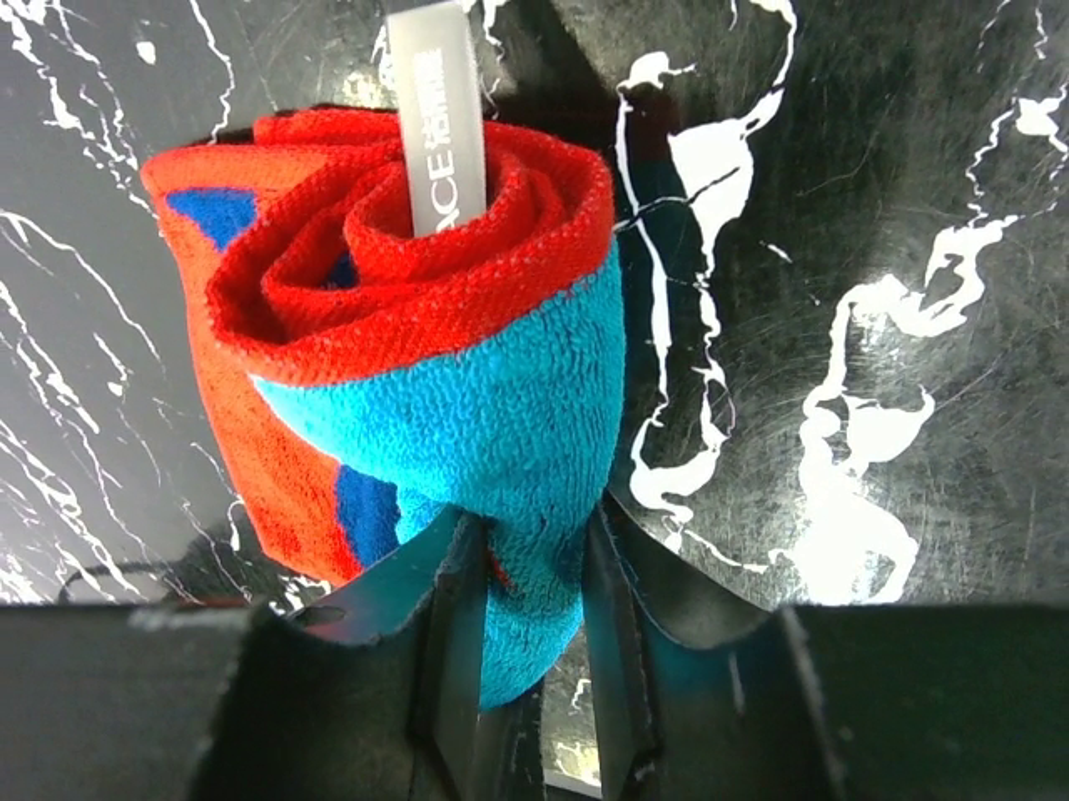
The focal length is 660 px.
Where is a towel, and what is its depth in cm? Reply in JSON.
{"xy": [391, 376], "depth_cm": 9.4}
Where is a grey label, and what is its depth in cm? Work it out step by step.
Location: (440, 104)
Endpoints: (401, 122), (479, 112)
Span in pixels = √((479 − 401)² + (122 − 112)²) = 79 px
True span ≈ 1.2 cm
Depth = focal length × true span / span in pixels = 660 × 1.2 / 79 = 10.0 cm
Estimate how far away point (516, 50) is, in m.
0.112
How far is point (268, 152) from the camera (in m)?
0.128
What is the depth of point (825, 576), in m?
0.159
